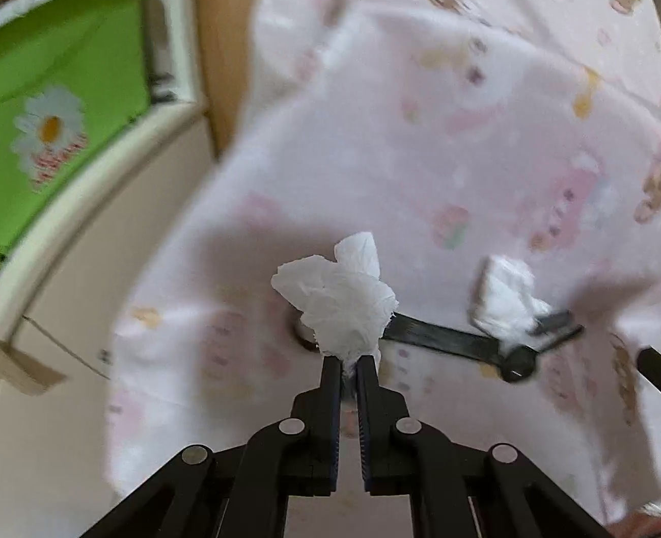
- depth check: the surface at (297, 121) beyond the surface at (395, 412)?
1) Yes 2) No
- 1
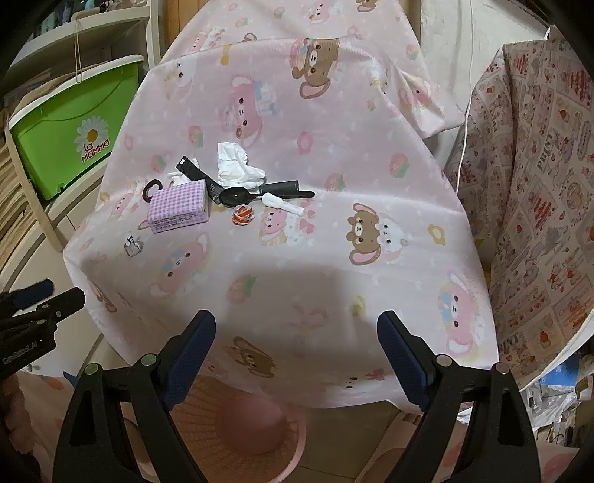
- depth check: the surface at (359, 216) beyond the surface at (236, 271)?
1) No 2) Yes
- 2
